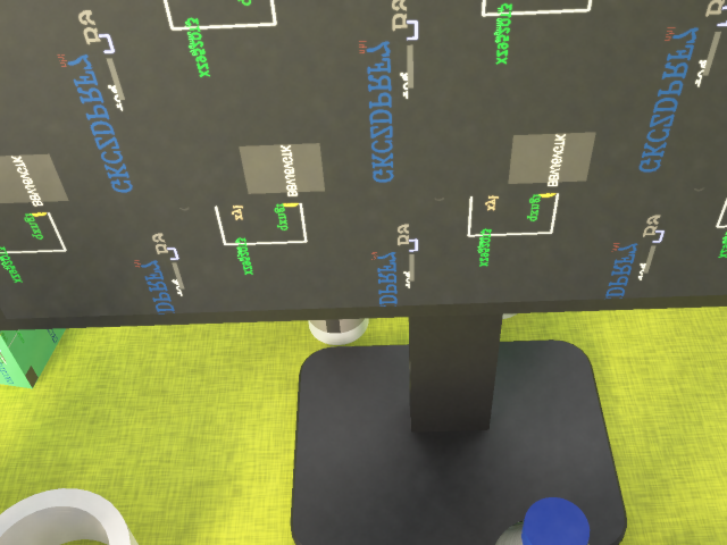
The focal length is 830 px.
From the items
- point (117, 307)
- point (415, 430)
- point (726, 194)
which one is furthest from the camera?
point (415, 430)

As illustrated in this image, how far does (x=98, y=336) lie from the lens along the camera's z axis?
673mm

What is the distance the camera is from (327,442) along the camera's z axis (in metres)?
0.586

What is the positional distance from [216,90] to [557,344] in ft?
1.214

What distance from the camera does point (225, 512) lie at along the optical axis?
565mm

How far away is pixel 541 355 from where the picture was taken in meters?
0.627

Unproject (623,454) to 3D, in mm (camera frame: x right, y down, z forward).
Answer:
(181, 127, 580)

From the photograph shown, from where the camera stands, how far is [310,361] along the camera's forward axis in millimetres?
634

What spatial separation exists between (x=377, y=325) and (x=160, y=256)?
263 mm

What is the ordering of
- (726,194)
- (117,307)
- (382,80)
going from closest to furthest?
(382,80) → (726,194) → (117,307)

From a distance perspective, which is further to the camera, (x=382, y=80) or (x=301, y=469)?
(x=301, y=469)

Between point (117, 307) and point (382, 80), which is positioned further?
point (117, 307)

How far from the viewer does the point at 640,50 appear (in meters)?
0.348

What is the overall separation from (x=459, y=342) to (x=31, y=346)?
13.16 inches

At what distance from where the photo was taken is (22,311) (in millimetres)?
472

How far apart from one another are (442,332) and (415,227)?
10.2 centimetres

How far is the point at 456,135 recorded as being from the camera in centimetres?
38.0

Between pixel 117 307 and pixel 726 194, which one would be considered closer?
pixel 726 194

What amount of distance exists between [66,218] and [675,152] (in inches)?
11.73

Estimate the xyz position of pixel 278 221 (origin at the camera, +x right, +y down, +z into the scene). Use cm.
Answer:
(-4.3, -2.6, 42.1)

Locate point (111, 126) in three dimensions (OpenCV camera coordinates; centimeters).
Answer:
(-11.4, -6.6, 37.6)

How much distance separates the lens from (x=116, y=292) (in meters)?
0.460

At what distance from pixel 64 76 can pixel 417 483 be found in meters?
0.347
